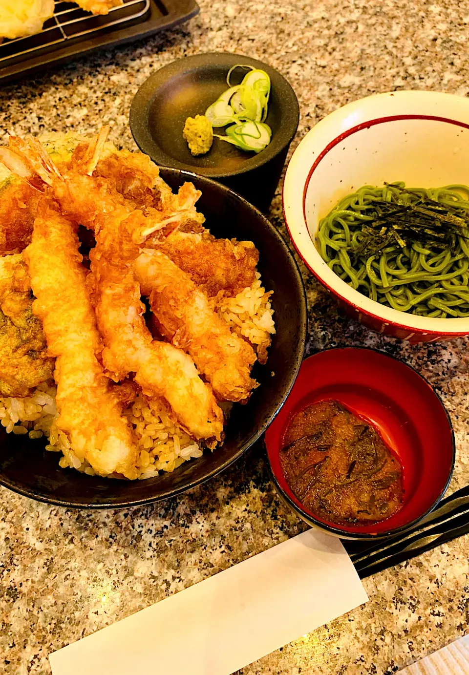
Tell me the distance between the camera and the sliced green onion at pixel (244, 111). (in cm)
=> 41
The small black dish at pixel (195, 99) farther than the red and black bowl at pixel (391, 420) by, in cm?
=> 7
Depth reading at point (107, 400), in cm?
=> 29
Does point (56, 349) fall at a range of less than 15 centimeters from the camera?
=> nope
